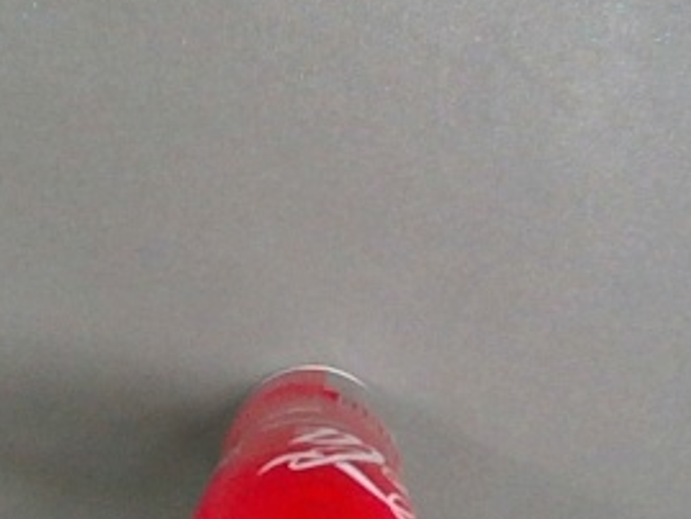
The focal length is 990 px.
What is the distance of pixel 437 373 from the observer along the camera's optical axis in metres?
0.301

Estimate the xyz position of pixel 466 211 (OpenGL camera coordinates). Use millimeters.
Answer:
(35, 13, -298)

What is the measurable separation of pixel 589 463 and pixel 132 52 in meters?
0.185

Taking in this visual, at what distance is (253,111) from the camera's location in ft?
0.966

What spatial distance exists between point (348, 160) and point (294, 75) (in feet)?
0.094

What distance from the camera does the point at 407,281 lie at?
0.981ft

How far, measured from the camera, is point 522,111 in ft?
0.973

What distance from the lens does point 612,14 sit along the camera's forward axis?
29.6cm

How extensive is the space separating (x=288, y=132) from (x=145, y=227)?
0.167 ft

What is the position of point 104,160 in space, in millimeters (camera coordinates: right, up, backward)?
(-71, 29, -294)

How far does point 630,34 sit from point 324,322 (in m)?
0.121

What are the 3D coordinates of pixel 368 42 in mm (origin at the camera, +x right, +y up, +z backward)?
(6, 62, -294)

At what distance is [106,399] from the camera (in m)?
0.299

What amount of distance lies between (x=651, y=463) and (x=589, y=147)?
0.325 ft

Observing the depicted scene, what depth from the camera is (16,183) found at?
0.294 m

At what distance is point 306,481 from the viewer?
185mm

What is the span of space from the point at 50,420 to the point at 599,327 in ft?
0.558

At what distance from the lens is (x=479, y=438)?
30.3 centimetres
